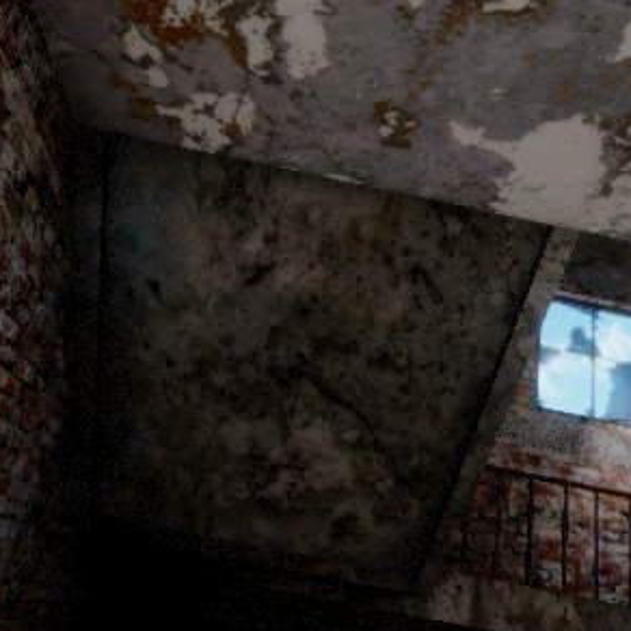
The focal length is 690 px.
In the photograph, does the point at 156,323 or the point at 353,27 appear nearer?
the point at 353,27

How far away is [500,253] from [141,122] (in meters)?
1.82

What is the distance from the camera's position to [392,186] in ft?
10.4

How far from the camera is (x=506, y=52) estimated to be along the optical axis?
2289mm

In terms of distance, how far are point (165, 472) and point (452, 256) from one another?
2.27 metres

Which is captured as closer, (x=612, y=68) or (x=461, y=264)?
(x=612, y=68)

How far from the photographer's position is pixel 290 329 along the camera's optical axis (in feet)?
12.3

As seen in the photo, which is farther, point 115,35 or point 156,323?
point 156,323

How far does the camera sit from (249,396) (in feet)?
13.2

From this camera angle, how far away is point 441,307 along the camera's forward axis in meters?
3.59

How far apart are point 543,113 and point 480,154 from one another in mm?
350

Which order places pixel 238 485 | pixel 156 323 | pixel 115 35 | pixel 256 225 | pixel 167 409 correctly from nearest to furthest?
pixel 115 35
pixel 256 225
pixel 156 323
pixel 167 409
pixel 238 485

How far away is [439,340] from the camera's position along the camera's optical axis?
146 inches

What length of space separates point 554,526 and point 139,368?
4.57 m

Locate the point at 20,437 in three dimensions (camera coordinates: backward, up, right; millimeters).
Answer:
(-3386, -568, -1396)

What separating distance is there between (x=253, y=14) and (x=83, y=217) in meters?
1.53

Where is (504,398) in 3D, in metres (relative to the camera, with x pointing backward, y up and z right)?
(-3.76, -0.44, 1.04)

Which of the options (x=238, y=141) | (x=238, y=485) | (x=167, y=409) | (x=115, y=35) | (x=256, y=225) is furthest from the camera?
(x=238, y=485)

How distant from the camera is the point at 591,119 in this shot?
2.51 metres

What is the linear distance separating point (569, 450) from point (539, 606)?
7.86 feet

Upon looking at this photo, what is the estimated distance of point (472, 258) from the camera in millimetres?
3427

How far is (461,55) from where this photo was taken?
2.34m

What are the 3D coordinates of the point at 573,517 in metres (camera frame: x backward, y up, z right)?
(-6.72, -1.93, 2.51)
